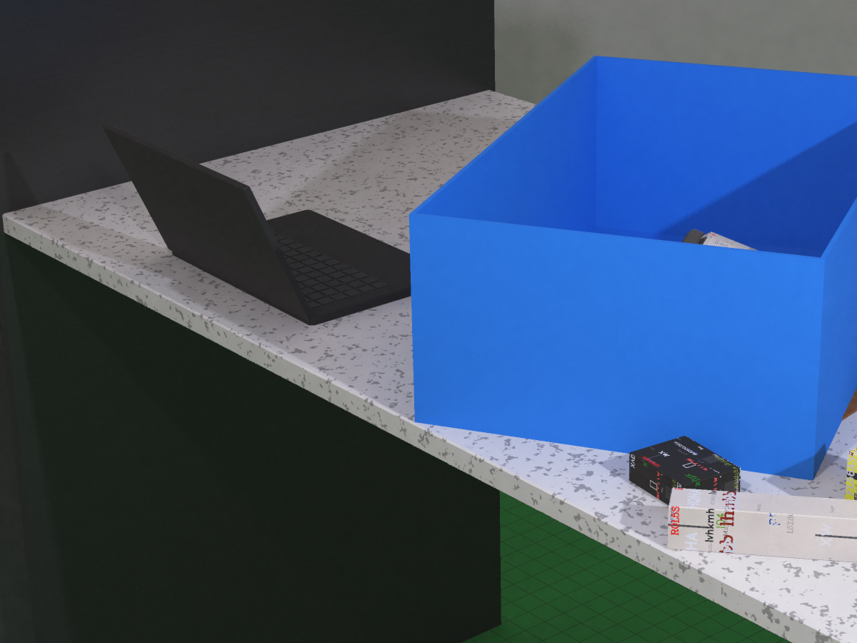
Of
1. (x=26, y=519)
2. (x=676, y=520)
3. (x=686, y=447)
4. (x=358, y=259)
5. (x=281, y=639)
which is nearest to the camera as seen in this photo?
(x=676, y=520)

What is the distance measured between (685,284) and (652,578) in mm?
1829

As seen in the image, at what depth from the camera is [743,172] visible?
8.154ft

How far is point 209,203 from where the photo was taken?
231.0 cm

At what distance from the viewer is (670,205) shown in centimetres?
253.5

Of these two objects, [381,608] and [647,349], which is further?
[381,608]

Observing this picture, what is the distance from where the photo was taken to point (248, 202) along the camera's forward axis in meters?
2.213

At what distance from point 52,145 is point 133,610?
0.720m

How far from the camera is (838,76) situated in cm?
240.0

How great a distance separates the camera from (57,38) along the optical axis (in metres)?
2.666

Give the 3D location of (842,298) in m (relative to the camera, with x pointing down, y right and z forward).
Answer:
(-0.022, 0.392, 1.968)

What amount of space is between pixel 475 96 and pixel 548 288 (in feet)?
3.968

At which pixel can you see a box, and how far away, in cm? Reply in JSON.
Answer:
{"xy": [681, 469], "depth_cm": 189.9}

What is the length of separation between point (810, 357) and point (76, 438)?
4.218 ft

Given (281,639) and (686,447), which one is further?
(281,639)

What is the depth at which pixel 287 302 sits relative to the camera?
7.621ft

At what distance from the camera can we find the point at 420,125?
9.860 feet

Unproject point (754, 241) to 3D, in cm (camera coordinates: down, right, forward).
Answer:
(-9.6, 39.4, 251.2)
